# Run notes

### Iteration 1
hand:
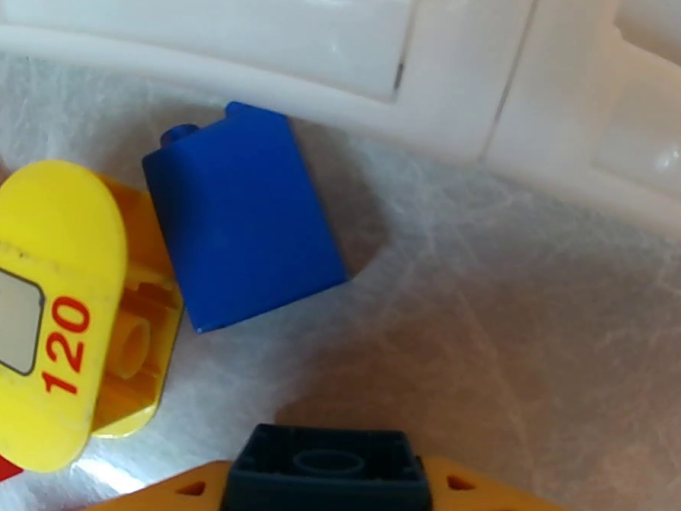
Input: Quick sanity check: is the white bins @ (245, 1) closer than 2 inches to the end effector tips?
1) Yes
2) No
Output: 2

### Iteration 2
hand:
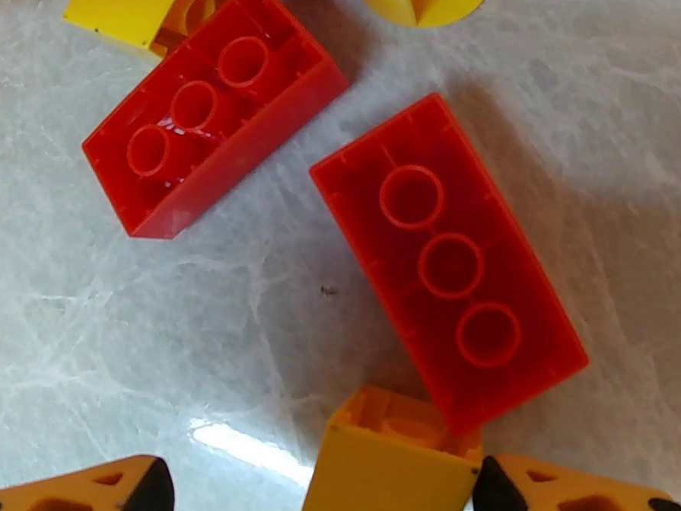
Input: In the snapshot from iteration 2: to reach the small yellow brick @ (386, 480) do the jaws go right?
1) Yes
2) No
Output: 1
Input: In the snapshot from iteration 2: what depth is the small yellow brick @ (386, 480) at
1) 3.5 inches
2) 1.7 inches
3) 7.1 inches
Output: 1
